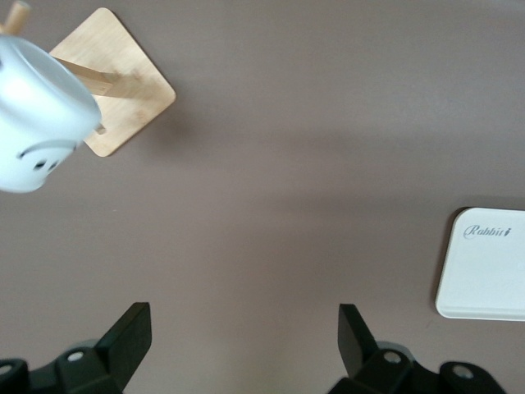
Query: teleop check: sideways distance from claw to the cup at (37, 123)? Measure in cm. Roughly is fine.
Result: 15 centimeters to the left, more or less.
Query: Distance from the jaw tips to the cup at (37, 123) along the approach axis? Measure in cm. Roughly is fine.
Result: 7 centimeters along the approach axis.
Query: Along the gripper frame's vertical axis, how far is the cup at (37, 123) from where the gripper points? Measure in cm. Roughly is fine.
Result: The gripper should go 11 centimeters up.
